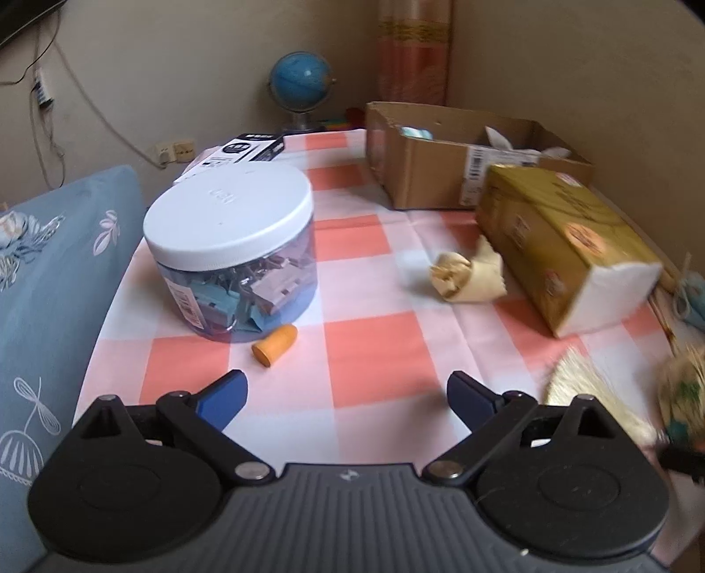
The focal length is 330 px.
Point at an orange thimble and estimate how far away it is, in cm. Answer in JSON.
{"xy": [273, 344], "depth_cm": 17.6}
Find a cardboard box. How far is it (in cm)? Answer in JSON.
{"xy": [445, 172], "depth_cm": 25.9}
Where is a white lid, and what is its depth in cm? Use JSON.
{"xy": [231, 251], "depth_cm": 14.6}
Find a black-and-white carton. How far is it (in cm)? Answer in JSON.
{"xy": [247, 152], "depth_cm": 35.7}
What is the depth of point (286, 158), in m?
0.389
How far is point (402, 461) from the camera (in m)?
0.138
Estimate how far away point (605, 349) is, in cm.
17.7
